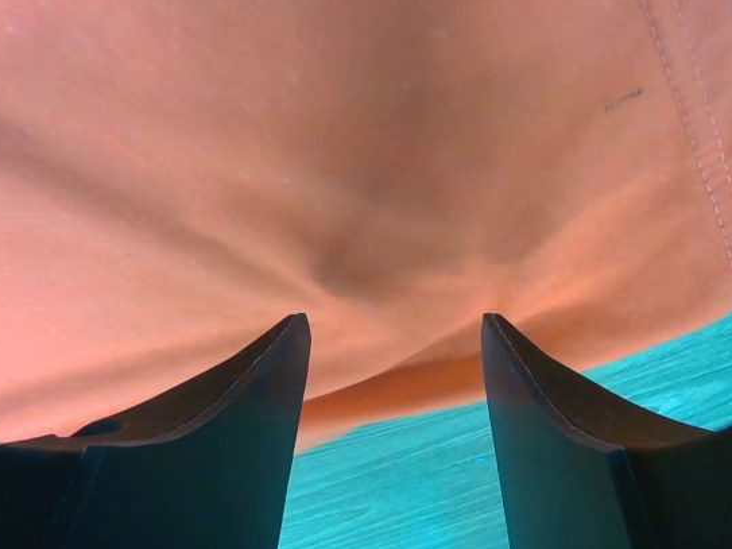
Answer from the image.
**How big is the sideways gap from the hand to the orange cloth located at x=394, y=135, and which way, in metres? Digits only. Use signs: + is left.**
-0.001

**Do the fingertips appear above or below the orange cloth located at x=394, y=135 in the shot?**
below

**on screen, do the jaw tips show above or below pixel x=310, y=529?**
above

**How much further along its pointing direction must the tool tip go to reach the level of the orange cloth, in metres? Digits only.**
0.031

